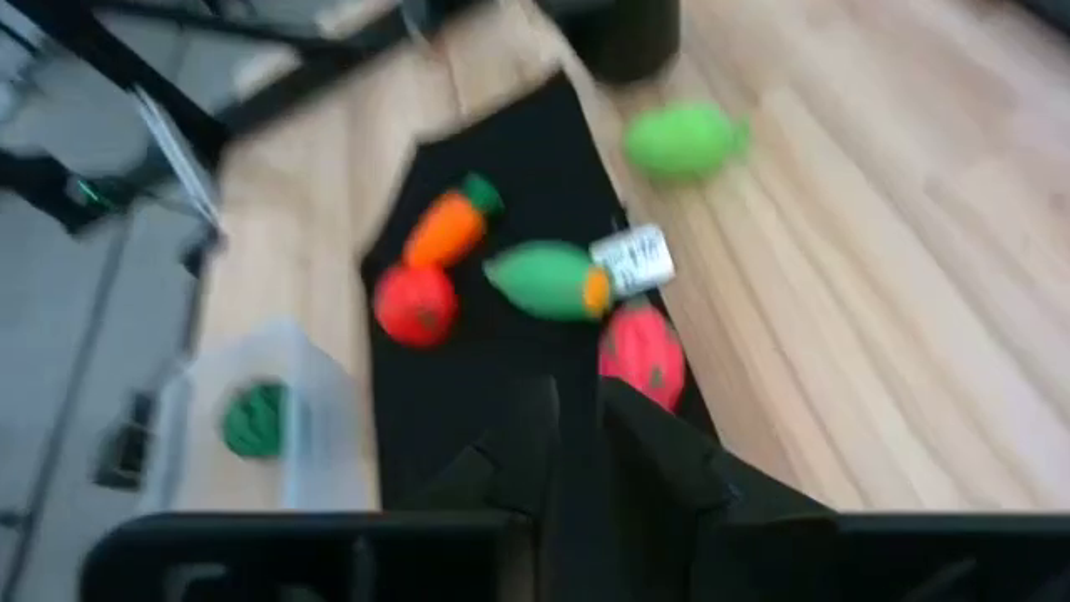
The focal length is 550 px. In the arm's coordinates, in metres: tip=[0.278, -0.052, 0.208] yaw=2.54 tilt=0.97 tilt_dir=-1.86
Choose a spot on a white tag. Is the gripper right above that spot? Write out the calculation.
White tag: pixel (632, 256)
Spot straight below the gripper: (719, 544)
Offset right in the picture ≈ -0.025 m
Offset up in the picture ≈ 0.179 m
Picture right, in the arm's axes = (cos(yaw), sin(yaw)) = (cos(2.54), sin(2.54)) = (-0.824, 0.566)
Picture up, in the arm's axes = (-sin(yaw), cos(yaw)) = (-0.566, -0.824)
Move = offset right × picture right + offset up × picture up = -0.025 × (-0.824, 0.566) + 0.179 × (-0.566, -0.824) = (-0.081, -0.162) m
Goal = tip + move = (0.278, -0.052) + (-0.081, -0.162) = (0.197, -0.214) m
Distance to move = √((-0.081)² + (-0.162)²) = 0.181 m
Lined up (within 0.02 m)? 0.181 ≥ 0.02, so no
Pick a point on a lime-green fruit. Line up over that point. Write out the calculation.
Lime-green fruit: pixel (681, 139)
Spot straight below the gripper: (719, 544)
Offset right in the picture ≈ 0.022 m (measured parallel to the ground, though from here the point appears left of the landing spot)
Offset up in the picture ≈ 0.243 m
Picture right, in the arm's axes = (cos(yaw), sin(yaw)) = (cos(2.54), sin(2.54)) = (-0.824, 0.566)
Picture up, in the arm's axes = (-sin(yaw), cos(yaw)) = (-0.566, -0.824)
Move = offset right × picture right + offset up × picture up = 0.022 × (-0.824, 0.566) + 0.243 × (-0.566, -0.824) = (-0.156, -0.188) m
Goal = tip + move = (0.278, -0.052) + (-0.156, -0.188) = (0.122, -0.240) m
Distance to move = √((-0.156)² + (-0.188)²) = 0.244 m
Lined up to begin with (within 0.02 m)? 0.244 ≥ 0.02, so no
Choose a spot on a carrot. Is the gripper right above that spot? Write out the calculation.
Carrot: pixel (452, 226)
Spot straight below the gripper: (719, 544)
Offset right in the picture ≈ -0.156 m
Offset up in the picture ≈ 0.231 m
Picture right, in the arm's axes = (cos(yaw), sin(yaw)) = (cos(2.54), sin(2.54)) = (-0.824, 0.566)
Picture up, in the arm's axes = (-sin(yaw), cos(yaw)) = (-0.566, -0.824)
Move = offset right × picture right + offset up × picture up = -0.156 × (-0.824, 0.566) + 0.231 × (-0.566, -0.824) = (-0.002, -0.279) m
Goal = tip + move = (0.278, -0.052) + (-0.002, -0.279) = (0.276, -0.331) m
Distance to move = √((-0.002)² + (-0.279)²) = 0.279 m
Lined up (within 0.02 m)? 0.279 ≥ 0.02, so no
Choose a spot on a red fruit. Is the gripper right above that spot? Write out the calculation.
Red fruit: pixel (413, 301)
Spot straight below the gripper: (719, 544)
Offset right in the picture ≈ -0.175 m
Offset up in the picture ≈ 0.161 m
Picture right, in the arm's axes = (cos(yaw), sin(yaw)) = (cos(2.54), sin(2.54)) = (-0.824, 0.566)
Picture up, in the arm's axes = (-sin(yaw), cos(yaw)) = (-0.566, -0.824)
Move = offset right × picture right + offset up × picture up = -0.175 × (-0.824, 0.566) + 0.161 × (-0.566, -0.824) = (0.053, -0.232) m
Goal = tip + move = (0.278, -0.052) + (0.053, -0.232) = (0.331, -0.284) m
Distance to move = √(0.053² + (-0.232)²) = 0.238 m
Lined up (within 0.02 m)? 0.238 ≥ 0.02, so no
